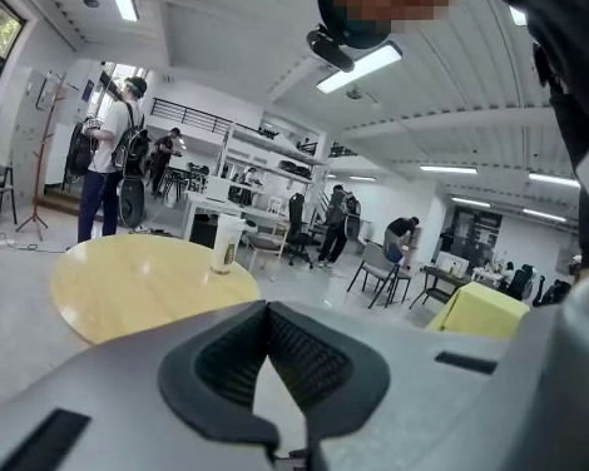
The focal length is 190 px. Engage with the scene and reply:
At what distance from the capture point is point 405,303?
2.804 meters

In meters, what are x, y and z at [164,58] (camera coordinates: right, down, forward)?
(-1.908, -2.688, 1.691)

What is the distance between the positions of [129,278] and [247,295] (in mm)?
313

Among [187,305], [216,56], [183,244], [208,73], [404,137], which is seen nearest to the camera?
[187,305]

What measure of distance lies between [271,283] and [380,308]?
1494mm

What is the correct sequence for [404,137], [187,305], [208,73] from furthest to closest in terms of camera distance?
1. [404,137]
2. [208,73]
3. [187,305]

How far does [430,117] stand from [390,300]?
2.891 m

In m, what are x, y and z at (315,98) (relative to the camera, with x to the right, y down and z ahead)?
(0.435, -2.413, 2.841)

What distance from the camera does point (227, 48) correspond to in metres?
1.745

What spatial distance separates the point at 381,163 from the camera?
4.481 metres

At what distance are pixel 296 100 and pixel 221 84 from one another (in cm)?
145.0

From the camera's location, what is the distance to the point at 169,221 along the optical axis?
2895 mm

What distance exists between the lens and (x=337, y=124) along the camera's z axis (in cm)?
372.3

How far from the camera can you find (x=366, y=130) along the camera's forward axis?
11.339ft

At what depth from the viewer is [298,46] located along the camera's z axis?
1661 millimetres

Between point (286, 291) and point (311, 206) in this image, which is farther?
point (311, 206)

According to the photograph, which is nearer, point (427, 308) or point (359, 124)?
point (427, 308)

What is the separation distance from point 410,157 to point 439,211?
6.298 feet

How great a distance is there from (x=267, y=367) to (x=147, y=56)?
4321 mm

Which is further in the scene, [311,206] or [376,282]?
[311,206]

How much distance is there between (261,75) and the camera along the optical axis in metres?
2.397

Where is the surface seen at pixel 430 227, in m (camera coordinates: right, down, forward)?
(3.944, -0.147, 4.985)

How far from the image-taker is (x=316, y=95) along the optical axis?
9.044ft
